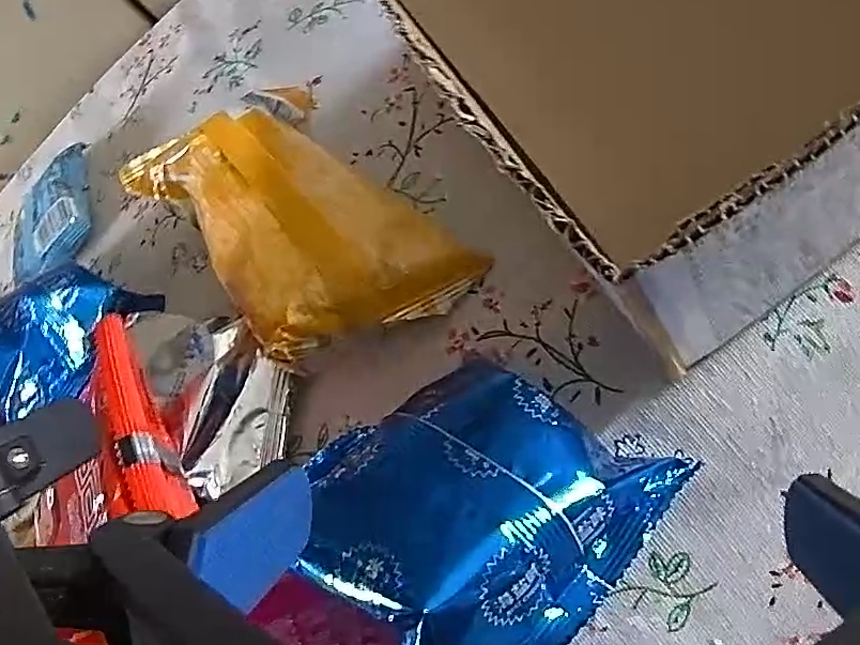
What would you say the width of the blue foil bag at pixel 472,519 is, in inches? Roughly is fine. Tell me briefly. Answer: Approximately 3 inches.
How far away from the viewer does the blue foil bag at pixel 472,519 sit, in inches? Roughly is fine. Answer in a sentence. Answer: I'd say 7 inches.
